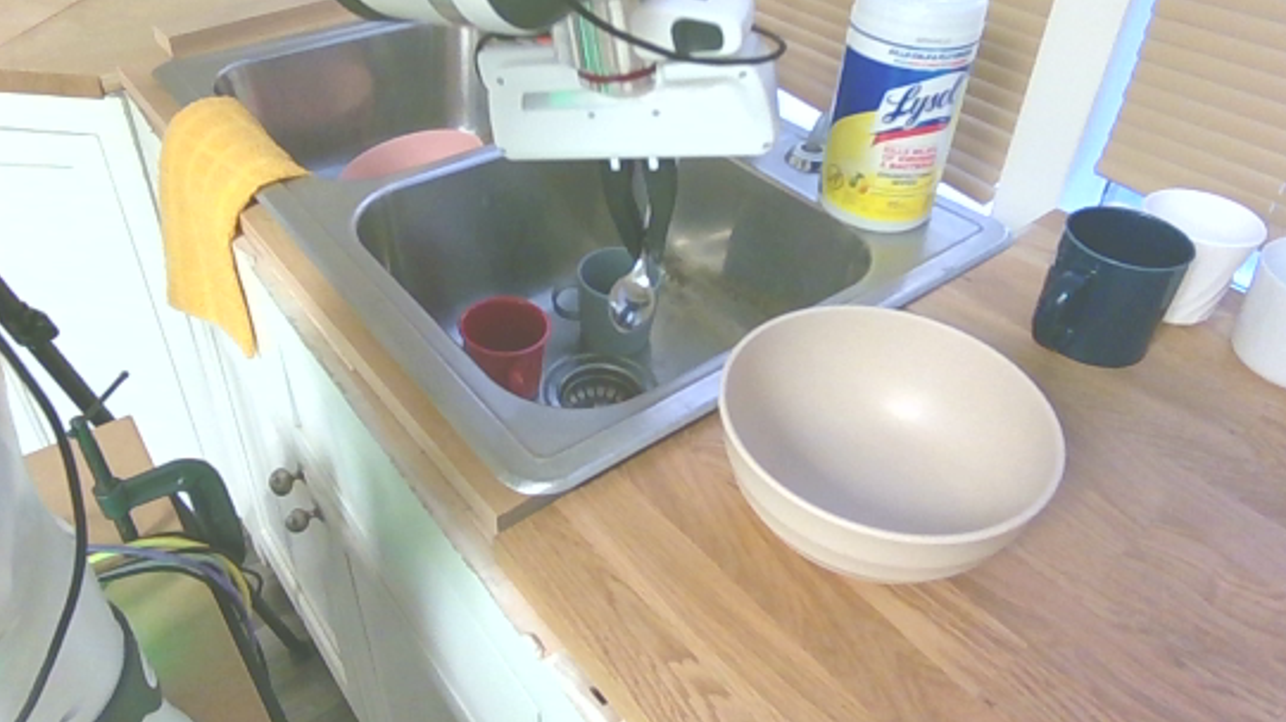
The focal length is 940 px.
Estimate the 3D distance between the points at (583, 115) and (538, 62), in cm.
4.7
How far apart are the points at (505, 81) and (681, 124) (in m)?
0.124
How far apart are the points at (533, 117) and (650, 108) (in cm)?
8.4
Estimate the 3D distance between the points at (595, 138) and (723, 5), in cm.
12.9
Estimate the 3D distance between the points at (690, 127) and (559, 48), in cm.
10.1
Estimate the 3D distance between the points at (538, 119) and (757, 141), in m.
0.150
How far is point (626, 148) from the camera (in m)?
0.647
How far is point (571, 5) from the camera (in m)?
0.493
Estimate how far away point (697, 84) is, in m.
0.604
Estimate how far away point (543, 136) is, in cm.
66.1
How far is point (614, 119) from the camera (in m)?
0.636
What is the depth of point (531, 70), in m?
0.630
